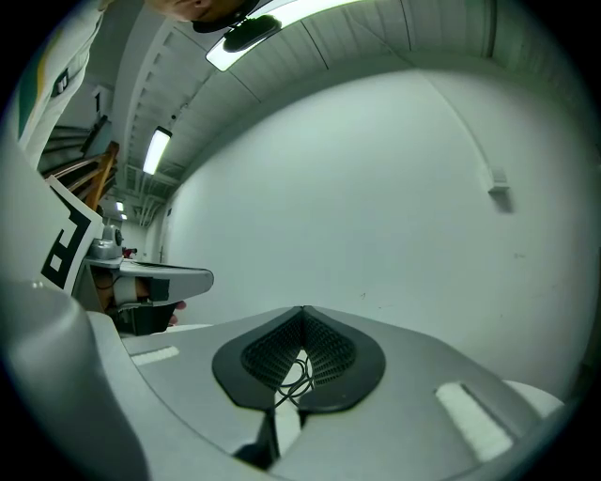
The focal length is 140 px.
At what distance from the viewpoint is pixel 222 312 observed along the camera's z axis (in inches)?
31.72

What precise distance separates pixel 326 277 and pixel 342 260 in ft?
0.280

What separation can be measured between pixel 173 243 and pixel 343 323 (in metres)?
2.592

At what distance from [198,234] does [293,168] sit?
1.094 m

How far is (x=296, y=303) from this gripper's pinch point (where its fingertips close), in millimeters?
488

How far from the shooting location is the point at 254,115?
3.356ft

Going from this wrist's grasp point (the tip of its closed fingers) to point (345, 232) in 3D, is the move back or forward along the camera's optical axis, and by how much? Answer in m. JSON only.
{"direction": "forward", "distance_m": 0.380}

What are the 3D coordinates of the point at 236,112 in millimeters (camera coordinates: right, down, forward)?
(-757, -1443, 1213)

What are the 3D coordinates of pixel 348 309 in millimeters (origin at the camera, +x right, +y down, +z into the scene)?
(159, 244, 440)

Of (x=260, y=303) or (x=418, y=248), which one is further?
(x=260, y=303)

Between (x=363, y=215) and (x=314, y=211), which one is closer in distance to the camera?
(x=363, y=215)

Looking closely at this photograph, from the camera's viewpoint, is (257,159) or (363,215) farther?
(257,159)

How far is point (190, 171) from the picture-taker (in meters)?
1.900

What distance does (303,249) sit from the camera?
1.843ft

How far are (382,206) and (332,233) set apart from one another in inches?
7.75

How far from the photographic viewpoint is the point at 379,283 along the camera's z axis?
0.404 m

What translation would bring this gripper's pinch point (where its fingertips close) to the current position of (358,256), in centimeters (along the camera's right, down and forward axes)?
(19.4, 1.0, 34.5)

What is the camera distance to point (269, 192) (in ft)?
2.349

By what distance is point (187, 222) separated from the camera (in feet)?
4.670

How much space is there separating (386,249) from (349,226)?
0.144 m

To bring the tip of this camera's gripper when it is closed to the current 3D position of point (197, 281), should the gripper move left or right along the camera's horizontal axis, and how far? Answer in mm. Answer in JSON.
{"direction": "left", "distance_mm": 94}

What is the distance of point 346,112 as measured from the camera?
544 mm

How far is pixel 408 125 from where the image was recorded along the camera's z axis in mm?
391

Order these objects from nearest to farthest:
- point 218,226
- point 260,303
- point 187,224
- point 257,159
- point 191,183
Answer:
point 260,303, point 257,159, point 218,226, point 187,224, point 191,183

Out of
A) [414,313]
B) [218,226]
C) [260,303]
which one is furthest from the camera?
[218,226]

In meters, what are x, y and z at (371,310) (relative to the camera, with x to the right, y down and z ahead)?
(0.224, 0.234, 0.403)

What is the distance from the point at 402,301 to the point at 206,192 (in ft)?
5.469
